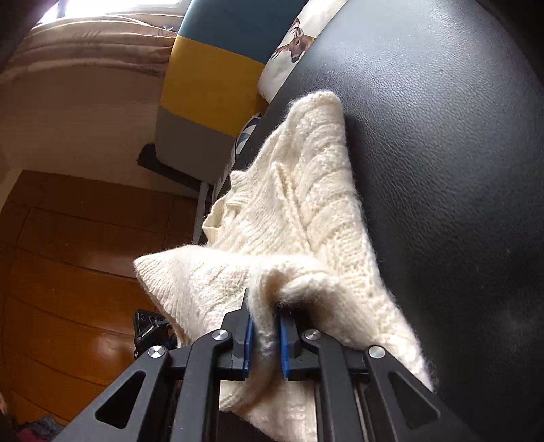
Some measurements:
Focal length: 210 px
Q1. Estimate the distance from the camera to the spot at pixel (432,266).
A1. 7.1 centimetres

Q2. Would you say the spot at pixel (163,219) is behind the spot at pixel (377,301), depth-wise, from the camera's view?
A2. Yes

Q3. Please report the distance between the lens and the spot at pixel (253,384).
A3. 8.9 centimetres

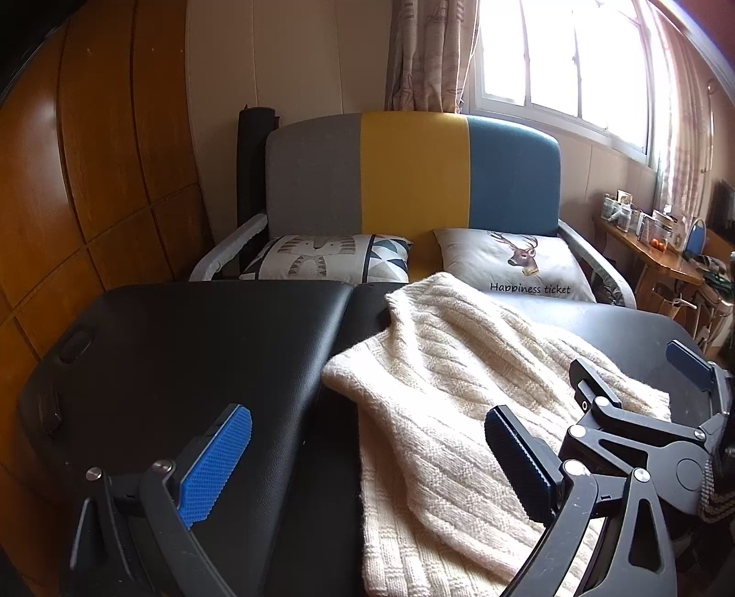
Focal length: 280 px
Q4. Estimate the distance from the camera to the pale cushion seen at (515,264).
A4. 72.5 centimetres

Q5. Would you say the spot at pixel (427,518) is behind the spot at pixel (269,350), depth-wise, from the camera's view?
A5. No

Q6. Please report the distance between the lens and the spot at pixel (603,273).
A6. 59.9 centimetres

